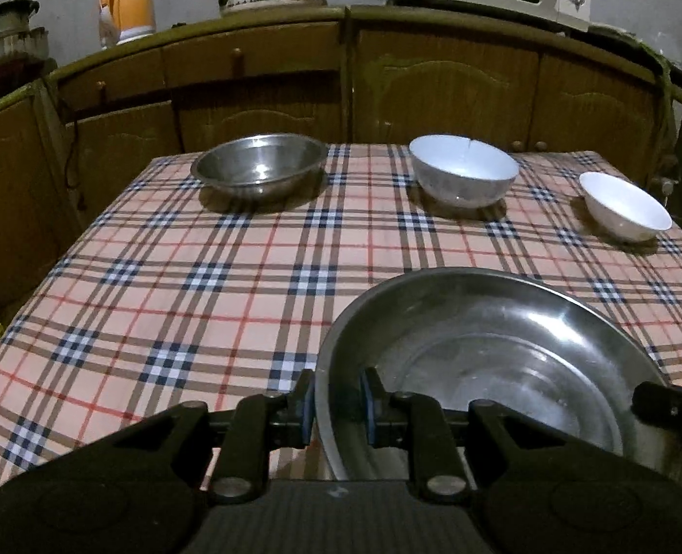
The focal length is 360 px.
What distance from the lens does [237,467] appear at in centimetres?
6.5

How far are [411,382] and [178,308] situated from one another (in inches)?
7.93

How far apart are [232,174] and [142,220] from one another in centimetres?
13.0

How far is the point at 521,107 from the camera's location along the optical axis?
0.609m

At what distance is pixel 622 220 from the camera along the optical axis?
1.082ft

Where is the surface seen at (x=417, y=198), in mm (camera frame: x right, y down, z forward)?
(91, -96, 426)

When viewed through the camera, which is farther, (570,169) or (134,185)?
(570,169)

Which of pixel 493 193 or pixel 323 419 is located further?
pixel 493 193

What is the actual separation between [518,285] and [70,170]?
105.4 cm

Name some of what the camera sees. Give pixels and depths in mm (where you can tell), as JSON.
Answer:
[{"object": "small steel bowl", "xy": [259, 168], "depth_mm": 459}, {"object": "white bowl", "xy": [625, 209]}, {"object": "large shallow steel plate", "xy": [487, 352], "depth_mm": 211}, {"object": "checked tablecloth", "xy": [186, 275], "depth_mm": 319}, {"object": "pale blue bowl", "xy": [463, 171]}, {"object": "orange kettle", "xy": [124, 7]}]

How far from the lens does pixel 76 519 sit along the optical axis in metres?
0.038

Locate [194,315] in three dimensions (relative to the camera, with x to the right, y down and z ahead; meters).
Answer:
(-0.120, 0.030, 0.281)

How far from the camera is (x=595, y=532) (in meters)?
0.036

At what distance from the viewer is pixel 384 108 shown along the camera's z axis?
655 mm

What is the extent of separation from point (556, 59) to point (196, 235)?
2.354ft

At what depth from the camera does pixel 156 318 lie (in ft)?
0.905

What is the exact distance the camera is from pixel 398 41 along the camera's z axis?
56.8 centimetres

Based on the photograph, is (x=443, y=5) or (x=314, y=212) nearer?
(x=314, y=212)
